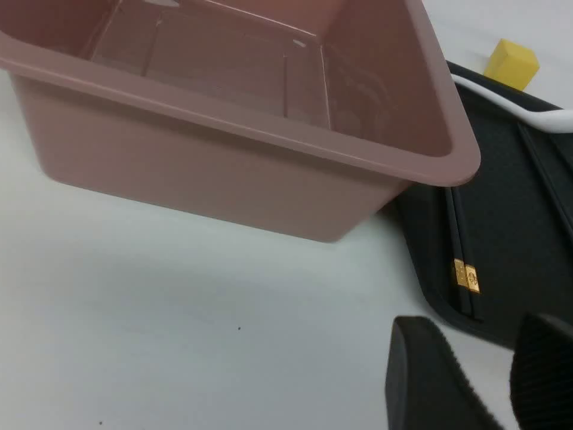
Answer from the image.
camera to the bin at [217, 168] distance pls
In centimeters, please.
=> 25.1 cm
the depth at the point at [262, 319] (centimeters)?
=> 25.9 cm
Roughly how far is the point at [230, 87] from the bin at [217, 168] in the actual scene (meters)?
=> 0.153 m
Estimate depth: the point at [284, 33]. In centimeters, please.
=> 47.2 cm
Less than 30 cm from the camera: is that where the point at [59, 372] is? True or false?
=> true
